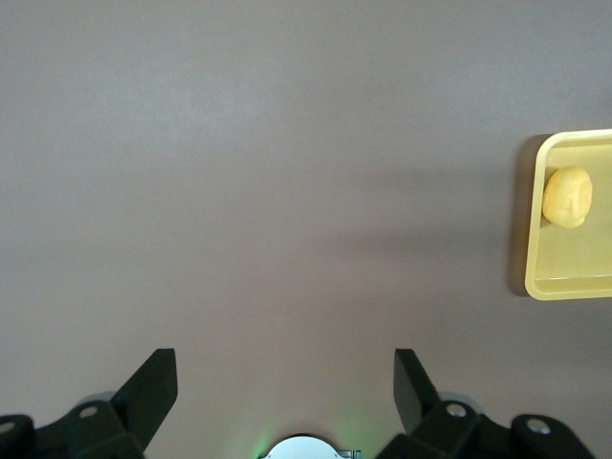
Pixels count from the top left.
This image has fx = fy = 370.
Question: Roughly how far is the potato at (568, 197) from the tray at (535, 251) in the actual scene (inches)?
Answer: 3.8 inches.

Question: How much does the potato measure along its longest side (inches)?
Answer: 3.4 inches.

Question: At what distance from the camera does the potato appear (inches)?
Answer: 20.2 inches.

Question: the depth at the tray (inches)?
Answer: 22.4 inches.

